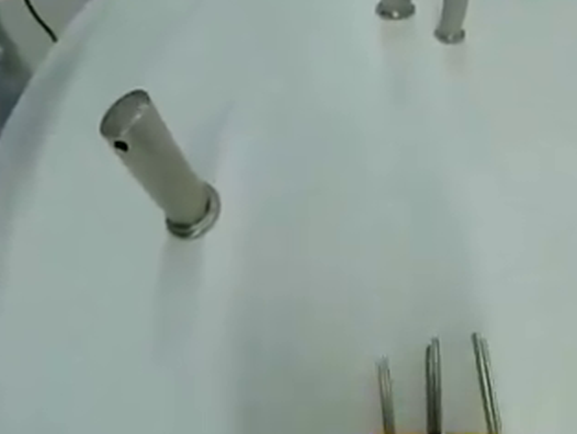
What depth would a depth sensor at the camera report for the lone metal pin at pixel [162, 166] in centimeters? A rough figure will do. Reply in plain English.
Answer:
The camera is separated from the lone metal pin at pixel [162, 166] by 13 cm.
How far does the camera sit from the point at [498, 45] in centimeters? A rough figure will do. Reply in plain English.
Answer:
The point at [498, 45] sits 20 cm from the camera.
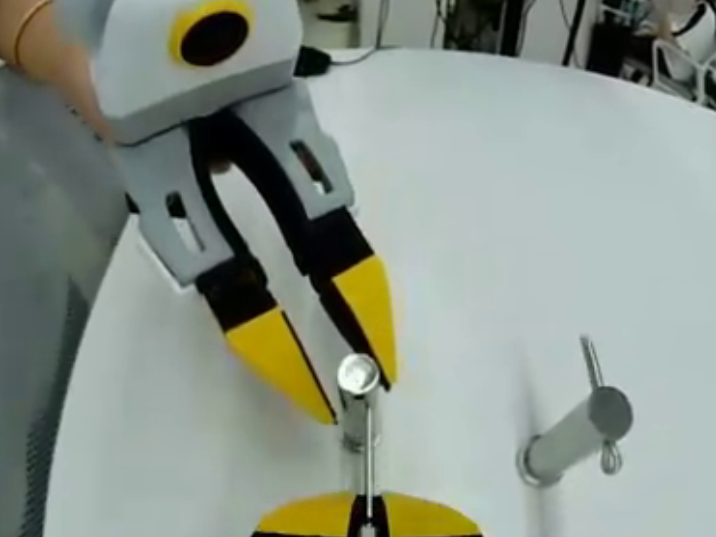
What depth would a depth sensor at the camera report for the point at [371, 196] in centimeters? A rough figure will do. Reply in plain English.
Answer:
The camera is separated from the point at [371, 196] by 28 cm.
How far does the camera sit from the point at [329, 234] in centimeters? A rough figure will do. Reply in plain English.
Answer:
The point at [329, 234] sits 15 cm from the camera.
